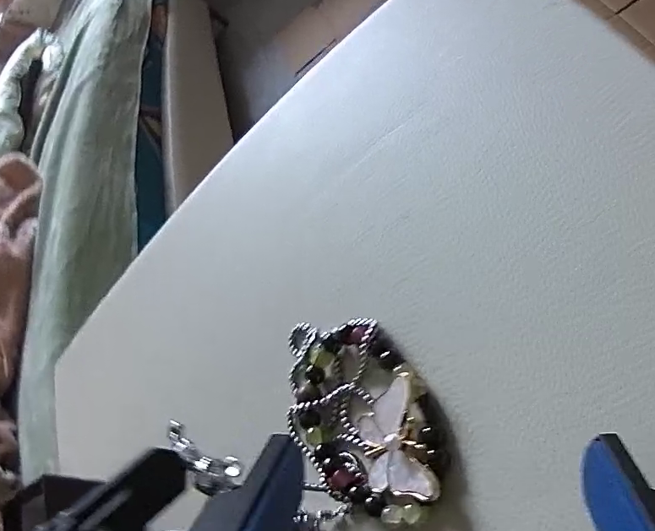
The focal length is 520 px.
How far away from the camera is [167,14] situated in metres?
1.188

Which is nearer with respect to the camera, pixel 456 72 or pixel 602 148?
pixel 602 148

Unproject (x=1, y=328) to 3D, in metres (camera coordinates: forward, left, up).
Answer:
(0.510, 0.379, -0.060)

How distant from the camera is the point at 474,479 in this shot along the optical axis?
145mm

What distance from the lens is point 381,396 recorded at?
0.581 feet

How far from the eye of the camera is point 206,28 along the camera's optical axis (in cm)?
135.0

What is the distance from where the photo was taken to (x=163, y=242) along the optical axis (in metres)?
0.327

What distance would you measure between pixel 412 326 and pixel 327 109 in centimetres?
12.8

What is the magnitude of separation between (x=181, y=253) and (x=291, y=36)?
1118 mm

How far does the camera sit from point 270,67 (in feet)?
4.162

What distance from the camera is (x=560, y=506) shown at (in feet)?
0.405

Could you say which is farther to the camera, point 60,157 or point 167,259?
point 60,157

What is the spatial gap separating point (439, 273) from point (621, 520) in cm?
11.3

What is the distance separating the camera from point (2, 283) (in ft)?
1.752

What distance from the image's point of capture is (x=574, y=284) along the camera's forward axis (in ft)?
0.466

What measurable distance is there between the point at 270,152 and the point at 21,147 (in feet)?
2.459

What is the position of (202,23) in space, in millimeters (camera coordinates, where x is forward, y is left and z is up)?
(1335, 379, 678)

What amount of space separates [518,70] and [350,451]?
15.6 centimetres

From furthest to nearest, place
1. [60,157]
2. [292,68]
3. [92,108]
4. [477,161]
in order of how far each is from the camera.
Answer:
[292,68] → [92,108] → [60,157] → [477,161]

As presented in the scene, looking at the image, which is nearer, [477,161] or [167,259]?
[477,161]

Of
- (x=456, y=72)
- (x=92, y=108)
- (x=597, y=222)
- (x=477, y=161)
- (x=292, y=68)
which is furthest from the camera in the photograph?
(x=292, y=68)

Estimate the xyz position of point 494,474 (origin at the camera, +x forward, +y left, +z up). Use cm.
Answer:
(14.1, -4.8, -6.2)

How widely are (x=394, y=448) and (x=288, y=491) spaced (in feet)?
0.223
